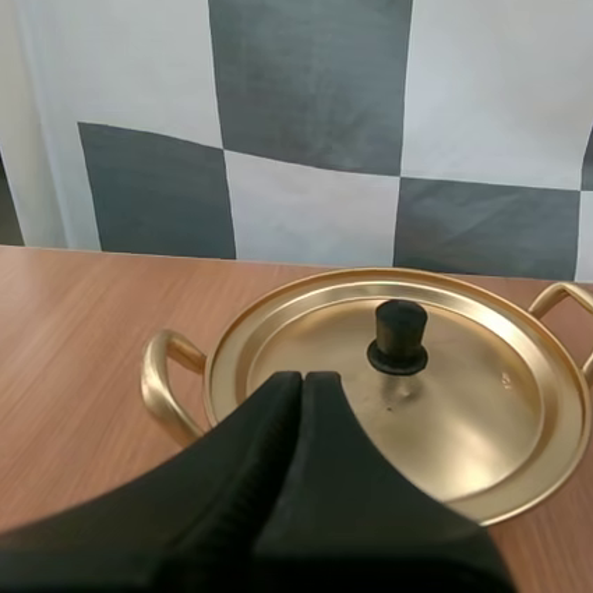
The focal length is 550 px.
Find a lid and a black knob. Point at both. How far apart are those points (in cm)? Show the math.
Lid: pixel (461, 387), depth ≈ 24.4 cm
Black knob: pixel (396, 352), depth ≈ 24.5 cm
Gap in the image plane ≈ 3.3 cm
Depth gap = 24.5 - 24.4 = 0.1 cm
Total distance = sqrt(gap in the image plane^2 + depth gap^2) = sqrt(3.3^2 + 0.1^2) = 3.3 cm
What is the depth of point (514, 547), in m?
0.250
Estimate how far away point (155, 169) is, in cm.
50.5
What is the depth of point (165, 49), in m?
0.439
